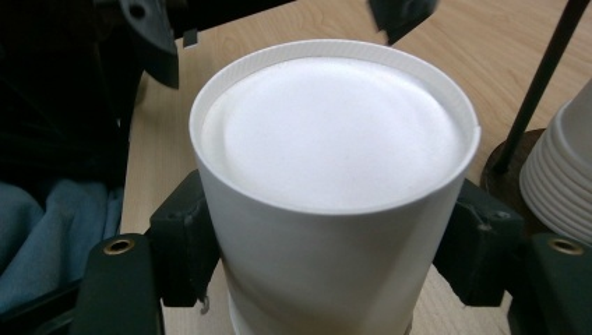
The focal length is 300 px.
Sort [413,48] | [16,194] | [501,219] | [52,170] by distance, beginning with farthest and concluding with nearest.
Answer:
1. [413,48]
2. [52,170]
3. [16,194]
4. [501,219]

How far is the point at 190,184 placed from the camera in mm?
77

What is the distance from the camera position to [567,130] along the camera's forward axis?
141 mm

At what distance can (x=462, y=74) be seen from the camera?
26.9 centimetres

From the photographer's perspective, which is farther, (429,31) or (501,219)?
(429,31)

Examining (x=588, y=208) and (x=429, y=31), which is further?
(x=429, y=31)

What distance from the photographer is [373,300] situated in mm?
65

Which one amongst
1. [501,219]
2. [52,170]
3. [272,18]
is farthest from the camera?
[272,18]

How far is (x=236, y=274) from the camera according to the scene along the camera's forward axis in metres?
0.071

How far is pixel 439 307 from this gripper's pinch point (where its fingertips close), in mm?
104

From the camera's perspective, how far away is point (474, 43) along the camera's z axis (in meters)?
0.296

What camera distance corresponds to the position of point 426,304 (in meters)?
0.160

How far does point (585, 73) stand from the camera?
0.244m

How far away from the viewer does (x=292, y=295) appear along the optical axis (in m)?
0.063

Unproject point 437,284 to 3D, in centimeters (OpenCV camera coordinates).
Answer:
(7.9, 6.4, 16.5)

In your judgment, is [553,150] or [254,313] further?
[553,150]

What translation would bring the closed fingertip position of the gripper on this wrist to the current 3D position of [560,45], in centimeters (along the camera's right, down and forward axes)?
(10.1, -5.9, 1.3)

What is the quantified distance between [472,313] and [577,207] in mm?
71

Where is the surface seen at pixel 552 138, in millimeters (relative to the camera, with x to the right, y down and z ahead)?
(128, -15, 149)

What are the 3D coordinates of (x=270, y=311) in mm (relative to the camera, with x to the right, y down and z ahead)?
(-6, 34, 71)

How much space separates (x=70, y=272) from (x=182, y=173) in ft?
0.332

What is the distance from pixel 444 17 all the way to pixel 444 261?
0.345 metres

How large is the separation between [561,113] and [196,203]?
179 millimetres

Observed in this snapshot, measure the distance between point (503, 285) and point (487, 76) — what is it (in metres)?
0.253

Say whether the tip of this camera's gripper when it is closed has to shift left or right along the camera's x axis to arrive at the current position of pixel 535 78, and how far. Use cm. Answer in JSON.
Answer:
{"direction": "right", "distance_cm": 10.3}

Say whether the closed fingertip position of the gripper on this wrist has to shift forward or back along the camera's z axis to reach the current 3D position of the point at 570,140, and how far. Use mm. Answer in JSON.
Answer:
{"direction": "forward", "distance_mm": 26}

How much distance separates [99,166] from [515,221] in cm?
33.0
